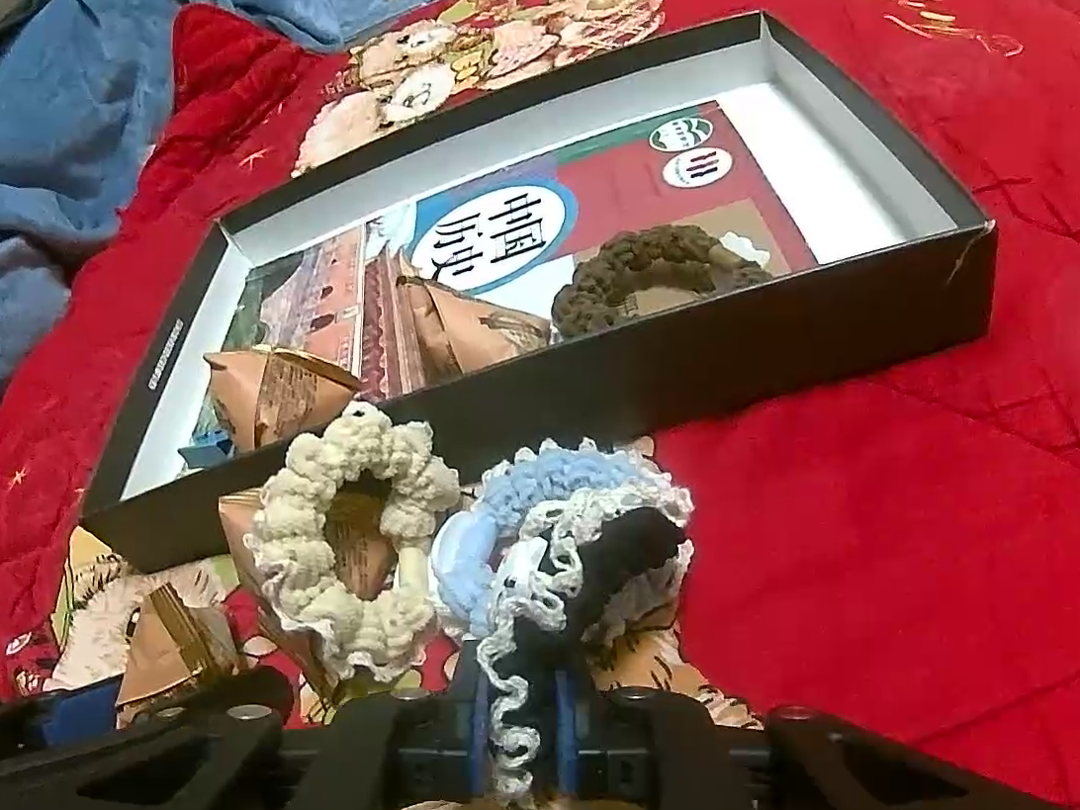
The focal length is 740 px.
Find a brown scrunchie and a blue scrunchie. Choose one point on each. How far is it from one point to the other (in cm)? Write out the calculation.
Brown scrunchie: at (654, 275), depth ≈ 24.6 cm
Blue scrunchie: at (526, 473), depth ≈ 20.6 cm
Difference in the image plane ≈ 8.2 cm
Depth difference = 24.6 − 20.6 = 4.0 cm
Distance = √(difference in the image plane² + depth difference²) = √(8.2² + 4.0²) = 9.1 cm
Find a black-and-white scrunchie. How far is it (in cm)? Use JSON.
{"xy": [625, 551], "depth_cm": 13.3}
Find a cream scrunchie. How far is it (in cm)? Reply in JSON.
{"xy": [349, 540], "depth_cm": 20.7}
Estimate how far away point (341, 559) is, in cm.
20.5
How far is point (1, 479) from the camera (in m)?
0.372
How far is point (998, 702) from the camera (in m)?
0.131
